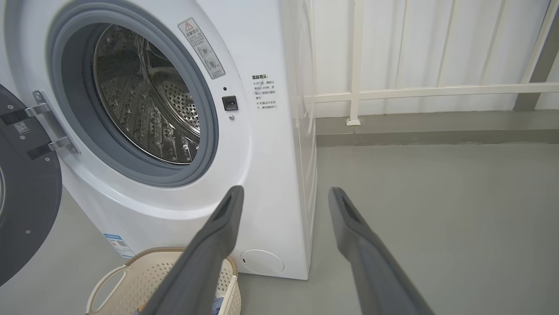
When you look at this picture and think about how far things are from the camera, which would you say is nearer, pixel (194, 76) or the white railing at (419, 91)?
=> Pixel (194, 76).
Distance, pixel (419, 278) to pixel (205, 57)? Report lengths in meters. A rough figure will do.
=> My estimate is 0.62m.
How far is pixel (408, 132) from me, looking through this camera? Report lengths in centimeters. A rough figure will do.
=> Roughly 99cm from the viewpoint.
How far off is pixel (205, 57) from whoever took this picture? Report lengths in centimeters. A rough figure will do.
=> Its depth is about 29cm.
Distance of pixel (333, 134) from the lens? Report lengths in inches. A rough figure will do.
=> The camera is 42in from pixel (333, 134).
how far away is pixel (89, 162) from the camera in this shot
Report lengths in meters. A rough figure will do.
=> Somewhere near 0.45m.
